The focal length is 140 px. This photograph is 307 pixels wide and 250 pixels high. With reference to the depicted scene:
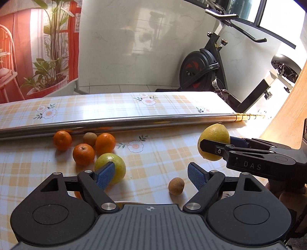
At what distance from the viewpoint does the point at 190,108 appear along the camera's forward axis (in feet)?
1.355

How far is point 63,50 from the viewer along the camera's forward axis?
70.3 cm

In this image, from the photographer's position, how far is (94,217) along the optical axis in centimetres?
5.1

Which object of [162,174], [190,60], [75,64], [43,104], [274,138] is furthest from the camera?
[190,60]

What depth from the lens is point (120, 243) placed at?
0.125ft

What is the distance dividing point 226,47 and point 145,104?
120.0 centimetres

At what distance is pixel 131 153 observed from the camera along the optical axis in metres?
0.258

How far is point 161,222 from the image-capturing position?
0.050 metres

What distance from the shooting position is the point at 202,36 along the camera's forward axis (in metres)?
1.177

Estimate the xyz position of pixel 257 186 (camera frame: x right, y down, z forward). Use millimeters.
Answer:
(68, 36, 68)

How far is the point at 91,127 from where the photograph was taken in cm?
25.3

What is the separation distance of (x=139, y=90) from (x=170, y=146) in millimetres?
1181

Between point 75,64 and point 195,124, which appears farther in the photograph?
point 75,64

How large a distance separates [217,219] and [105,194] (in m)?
0.057

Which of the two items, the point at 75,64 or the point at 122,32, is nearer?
the point at 75,64

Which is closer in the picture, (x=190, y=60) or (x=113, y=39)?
(x=113, y=39)

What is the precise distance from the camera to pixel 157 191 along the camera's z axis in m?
0.215

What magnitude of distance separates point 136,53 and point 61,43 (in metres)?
0.703

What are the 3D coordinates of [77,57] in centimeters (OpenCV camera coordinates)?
(-53.9, -53.1, 85.6)

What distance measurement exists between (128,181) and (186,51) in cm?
145.8

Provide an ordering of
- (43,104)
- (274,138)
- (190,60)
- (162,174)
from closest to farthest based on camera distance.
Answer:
1. (162,174)
2. (43,104)
3. (274,138)
4. (190,60)

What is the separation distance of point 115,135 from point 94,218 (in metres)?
0.236

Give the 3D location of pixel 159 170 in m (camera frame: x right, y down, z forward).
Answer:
(0.015, 0.071, 0.244)
